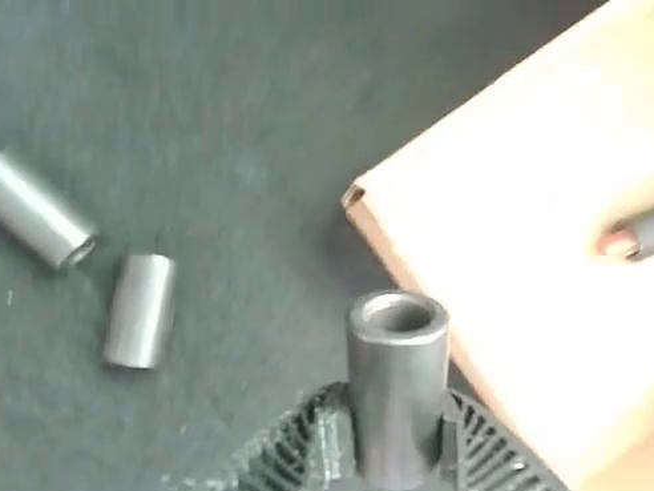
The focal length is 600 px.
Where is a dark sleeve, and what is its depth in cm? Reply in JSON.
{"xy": [398, 379], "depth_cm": 11.0}
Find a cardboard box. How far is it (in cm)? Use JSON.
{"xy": [516, 266], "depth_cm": 22.2}
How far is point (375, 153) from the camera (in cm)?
21.0
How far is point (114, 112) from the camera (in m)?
0.19
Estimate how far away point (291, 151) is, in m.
0.20
